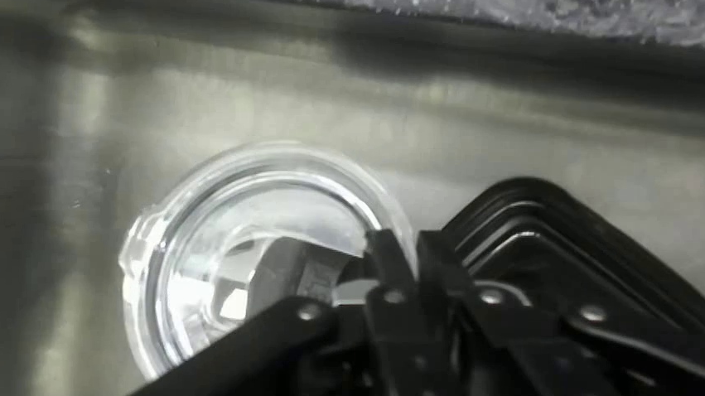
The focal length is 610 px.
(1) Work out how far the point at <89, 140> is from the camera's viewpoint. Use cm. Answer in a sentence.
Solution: The camera sees the point at <89, 140> at a depth of 41.9 cm.
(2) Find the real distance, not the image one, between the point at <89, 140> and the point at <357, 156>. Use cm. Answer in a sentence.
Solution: Between the point at <89, 140> and the point at <357, 156>, the distance is 19.3 cm.
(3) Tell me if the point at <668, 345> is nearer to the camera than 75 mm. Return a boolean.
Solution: false
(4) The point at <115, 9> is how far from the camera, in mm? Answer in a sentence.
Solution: The distance from the camera to the point at <115, 9> is 386 mm.
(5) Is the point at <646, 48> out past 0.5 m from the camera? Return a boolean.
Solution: false
